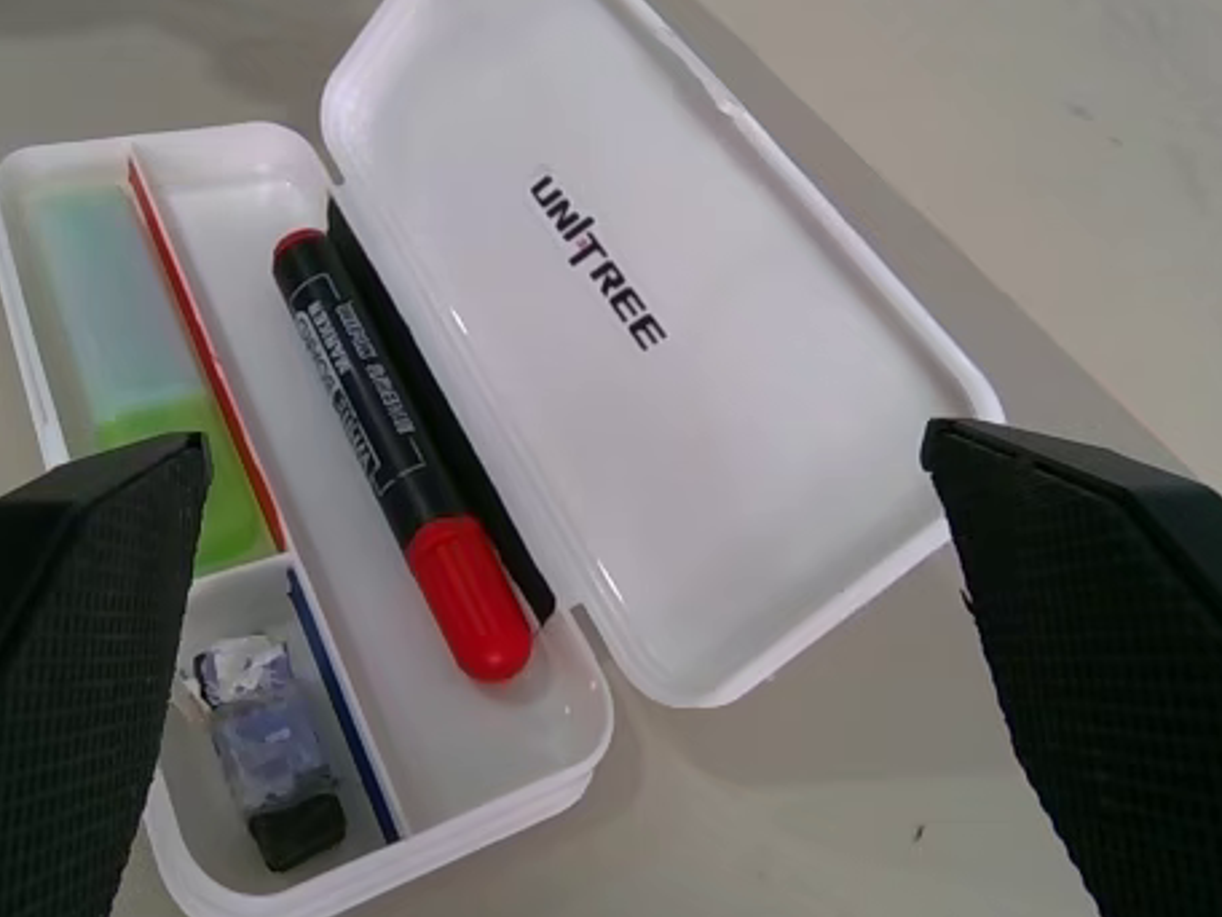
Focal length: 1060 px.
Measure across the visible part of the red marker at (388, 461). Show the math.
Real size ≈ 1.6 cm
Opposite edges: (364, 473), (427, 442)
Apparent size = √((427 - 364)² + (473 - 442)²) = 70 px
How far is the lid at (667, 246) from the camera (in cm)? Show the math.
Real size ≈ 9.2 cm
Opposite edges: (465, 424), (779, 149)
Apparent size = √((779 - 465)² + (424 - 149)²) = 417 px
Depth = focal length · real size / apparent size = 1060 · 9.2 / 417 = 23.4 cm
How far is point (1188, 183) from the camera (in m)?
0.443
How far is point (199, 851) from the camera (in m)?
0.198
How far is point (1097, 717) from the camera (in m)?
0.075
